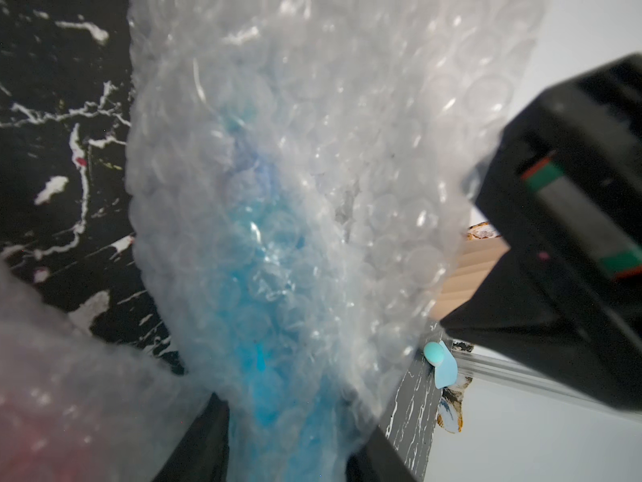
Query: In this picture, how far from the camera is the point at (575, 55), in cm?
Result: 42
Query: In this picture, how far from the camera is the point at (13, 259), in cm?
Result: 7
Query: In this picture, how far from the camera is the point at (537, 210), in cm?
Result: 8
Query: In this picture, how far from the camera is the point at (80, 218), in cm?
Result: 8
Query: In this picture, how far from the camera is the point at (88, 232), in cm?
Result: 8
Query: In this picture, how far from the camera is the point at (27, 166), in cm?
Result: 7
